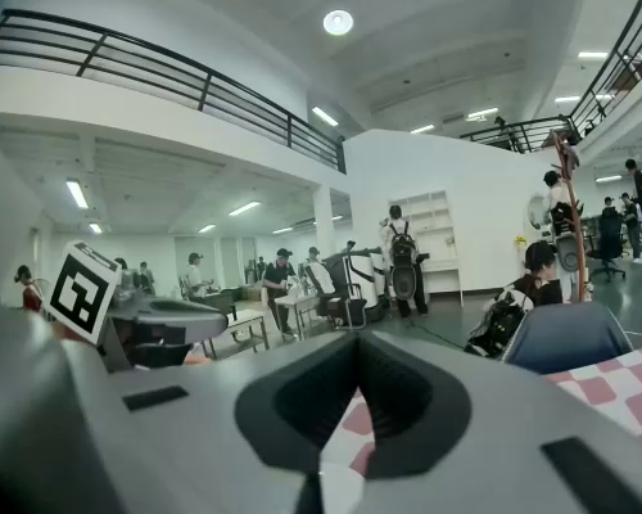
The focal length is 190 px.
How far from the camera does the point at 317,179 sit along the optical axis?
3.297 metres

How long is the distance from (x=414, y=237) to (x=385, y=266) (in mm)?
757

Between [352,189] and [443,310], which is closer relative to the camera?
[443,310]

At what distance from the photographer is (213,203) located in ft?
13.618

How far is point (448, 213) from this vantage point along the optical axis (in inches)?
108.84

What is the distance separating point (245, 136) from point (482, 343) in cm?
316.4

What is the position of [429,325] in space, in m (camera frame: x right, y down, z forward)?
(1.324, 0.901, 2.147)

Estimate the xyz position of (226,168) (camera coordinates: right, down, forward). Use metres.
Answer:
(-1.524, -1.329, 2.798)

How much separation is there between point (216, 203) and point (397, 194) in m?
3.944

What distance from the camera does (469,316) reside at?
2.040 metres

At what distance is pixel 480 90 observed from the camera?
348.0cm

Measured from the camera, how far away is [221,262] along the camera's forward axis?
5.773m

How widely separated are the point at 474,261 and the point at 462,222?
69.3cm

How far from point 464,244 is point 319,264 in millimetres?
2424

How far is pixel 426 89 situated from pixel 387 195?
4.303m

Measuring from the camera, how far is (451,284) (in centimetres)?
292.5

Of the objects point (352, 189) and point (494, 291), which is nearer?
point (494, 291)

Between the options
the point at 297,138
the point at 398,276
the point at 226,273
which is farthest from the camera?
the point at 226,273

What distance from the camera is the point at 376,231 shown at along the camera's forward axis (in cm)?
367.0

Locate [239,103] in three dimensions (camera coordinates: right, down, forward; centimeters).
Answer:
(-129.2, -216.7, 230.2)

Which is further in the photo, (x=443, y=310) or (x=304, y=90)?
(x=304, y=90)

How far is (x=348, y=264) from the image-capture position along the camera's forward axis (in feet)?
8.985

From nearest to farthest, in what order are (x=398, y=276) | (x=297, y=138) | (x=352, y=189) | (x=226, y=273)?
(x=398, y=276) → (x=297, y=138) → (x=352, y=189) → (x=226, y=273)
